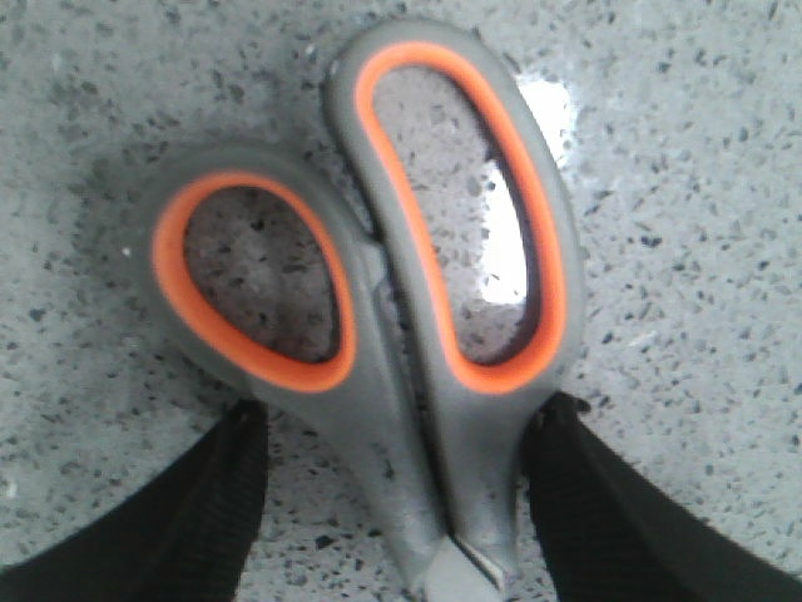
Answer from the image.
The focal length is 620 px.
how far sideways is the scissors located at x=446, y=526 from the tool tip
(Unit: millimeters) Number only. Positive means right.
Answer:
9
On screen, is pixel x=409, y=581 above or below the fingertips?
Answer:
below
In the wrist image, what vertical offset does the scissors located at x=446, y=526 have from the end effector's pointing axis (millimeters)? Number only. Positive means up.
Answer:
-18
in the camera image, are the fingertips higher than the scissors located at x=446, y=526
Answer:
yes
